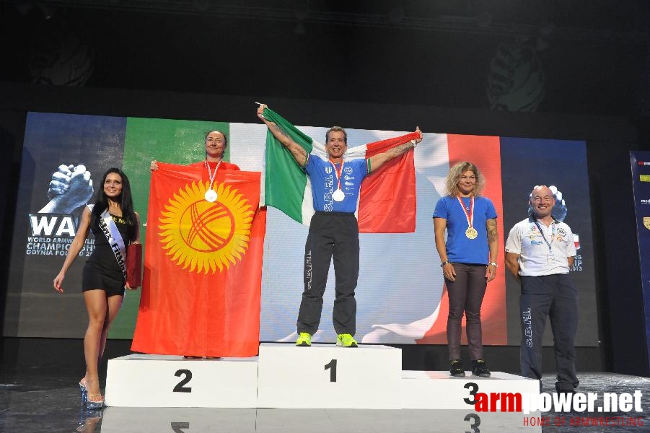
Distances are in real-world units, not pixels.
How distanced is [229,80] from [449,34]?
2.48 meters

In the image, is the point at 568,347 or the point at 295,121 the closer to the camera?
the point at 568,347

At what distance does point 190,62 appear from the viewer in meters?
5.54

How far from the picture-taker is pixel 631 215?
5332 millimetres

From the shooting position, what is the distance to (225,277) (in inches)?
125

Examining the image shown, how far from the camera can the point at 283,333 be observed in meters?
5.10

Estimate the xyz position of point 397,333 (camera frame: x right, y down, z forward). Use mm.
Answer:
(723, 1174, 5203)

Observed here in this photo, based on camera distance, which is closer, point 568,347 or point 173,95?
point 568,347

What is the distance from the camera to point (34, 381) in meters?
3.94

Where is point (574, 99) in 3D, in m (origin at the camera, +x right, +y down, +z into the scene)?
(2.88, -1.35, 5.98)

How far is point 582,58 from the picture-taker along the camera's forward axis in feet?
19.5

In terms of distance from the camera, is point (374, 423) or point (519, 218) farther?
point (519, 218)

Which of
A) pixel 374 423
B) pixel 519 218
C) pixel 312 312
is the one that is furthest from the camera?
pixel 519 218

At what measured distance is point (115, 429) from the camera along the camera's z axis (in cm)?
233

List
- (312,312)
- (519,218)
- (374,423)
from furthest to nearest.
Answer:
(519,218) → (312,312) → (374,423)

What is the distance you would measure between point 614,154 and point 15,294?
6508mm

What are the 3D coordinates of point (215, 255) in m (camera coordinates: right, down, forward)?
(-0.67, 0.24, 3.18)

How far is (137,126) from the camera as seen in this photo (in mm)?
5352

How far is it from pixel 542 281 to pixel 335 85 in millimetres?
3202

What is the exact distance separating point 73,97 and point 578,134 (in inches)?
217

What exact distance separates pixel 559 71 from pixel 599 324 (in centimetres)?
286

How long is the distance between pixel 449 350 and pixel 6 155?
469 centimetres

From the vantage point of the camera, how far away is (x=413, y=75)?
576 centimetres
